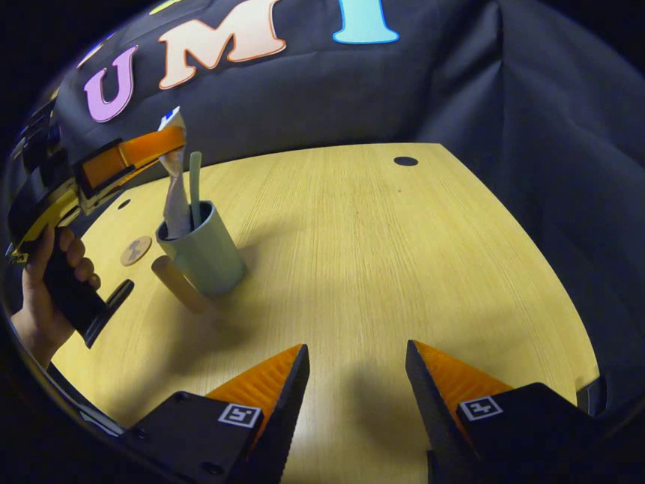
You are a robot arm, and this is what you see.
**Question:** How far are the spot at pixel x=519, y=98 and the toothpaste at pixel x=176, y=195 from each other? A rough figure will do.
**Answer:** 85 centimeters

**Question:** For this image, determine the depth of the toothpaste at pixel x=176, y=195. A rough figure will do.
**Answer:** 22 centimeters

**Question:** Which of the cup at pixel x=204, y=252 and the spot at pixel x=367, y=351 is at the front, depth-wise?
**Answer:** The spot at pixel x=367, y=351

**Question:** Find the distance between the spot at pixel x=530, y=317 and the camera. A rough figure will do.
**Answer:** 19 centimeters

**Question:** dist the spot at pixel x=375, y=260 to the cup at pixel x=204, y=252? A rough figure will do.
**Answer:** 21 centimeters

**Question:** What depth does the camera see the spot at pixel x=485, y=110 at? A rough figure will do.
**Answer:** 49 centimeters

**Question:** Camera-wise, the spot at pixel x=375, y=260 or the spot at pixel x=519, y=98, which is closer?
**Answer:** The spot at pixel x=375, y=260

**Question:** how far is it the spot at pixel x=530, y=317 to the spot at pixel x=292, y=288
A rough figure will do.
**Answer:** 29 centimeters

